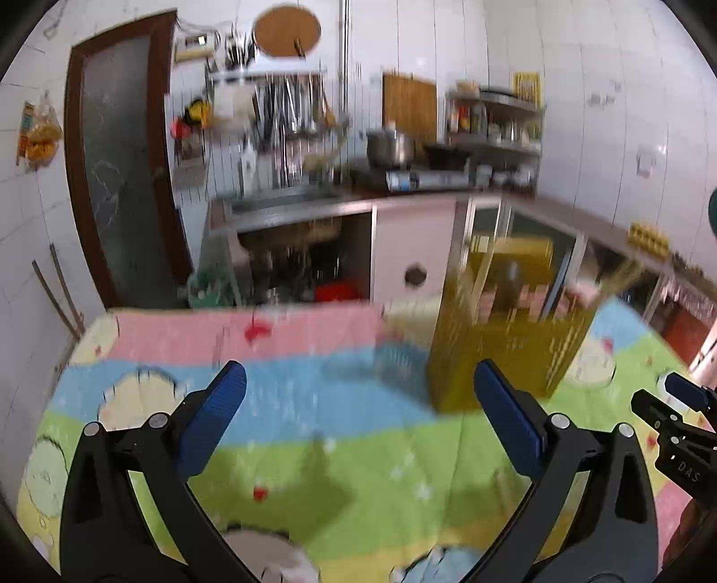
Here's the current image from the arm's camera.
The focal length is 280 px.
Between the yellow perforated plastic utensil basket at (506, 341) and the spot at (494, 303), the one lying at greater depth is the spot at (494, 303).
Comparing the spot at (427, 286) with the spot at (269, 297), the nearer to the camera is the spot at (269, 297).
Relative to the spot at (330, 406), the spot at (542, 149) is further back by 128 cm.
